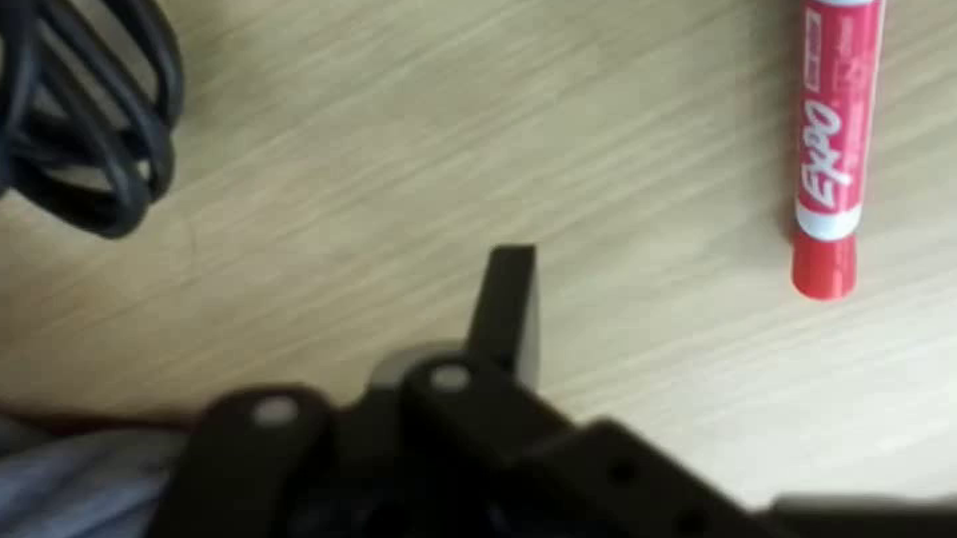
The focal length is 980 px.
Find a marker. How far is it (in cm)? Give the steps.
Pixel: (840, 76)
Edge pixels: (798, 93), (874, 99)
Span in pixels = √((874 − 798)² + (99 − 93)²) = 76 px
Actual span ≈ 1.7 cm
Depth = focal length × actual span / span in pixels = 980 × 1.7 / 76 = 21.9 cm
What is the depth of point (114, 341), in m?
0.287
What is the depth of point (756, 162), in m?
0.258
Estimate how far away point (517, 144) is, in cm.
24.8
